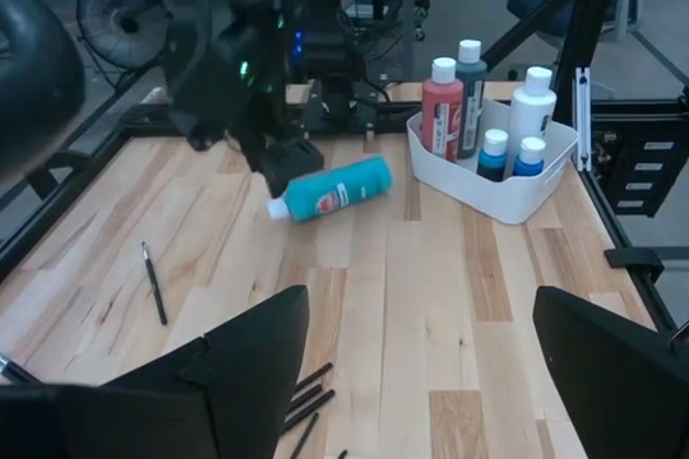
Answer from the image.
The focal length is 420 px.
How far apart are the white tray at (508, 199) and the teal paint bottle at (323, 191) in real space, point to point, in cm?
22.8 centimeters.
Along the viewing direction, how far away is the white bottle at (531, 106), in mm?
466 millimeters.
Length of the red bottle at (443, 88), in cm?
12.0 centimeters.
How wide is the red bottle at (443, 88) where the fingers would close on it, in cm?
4.8 centimeters.
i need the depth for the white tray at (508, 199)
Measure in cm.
49.7 centimeters.
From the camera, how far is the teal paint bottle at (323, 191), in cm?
52.3 centimeters.
